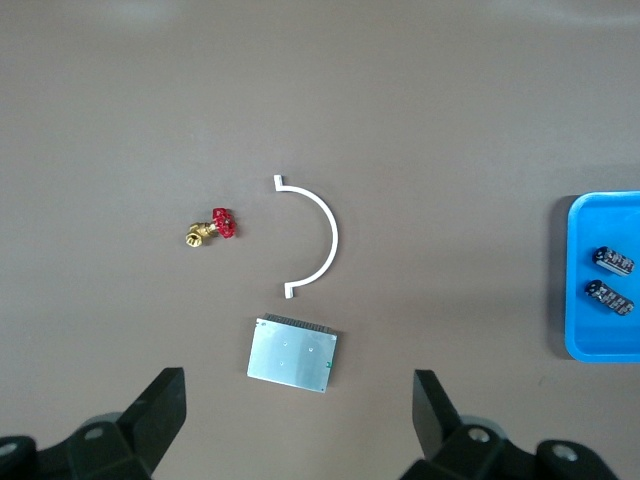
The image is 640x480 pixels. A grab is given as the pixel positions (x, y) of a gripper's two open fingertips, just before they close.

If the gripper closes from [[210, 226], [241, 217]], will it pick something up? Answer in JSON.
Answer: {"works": true}

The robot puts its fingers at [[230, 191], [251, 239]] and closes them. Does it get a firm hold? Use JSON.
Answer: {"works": false, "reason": "misses"}

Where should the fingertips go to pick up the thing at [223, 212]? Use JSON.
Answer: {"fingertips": [[217, 199], [234, 244]]}

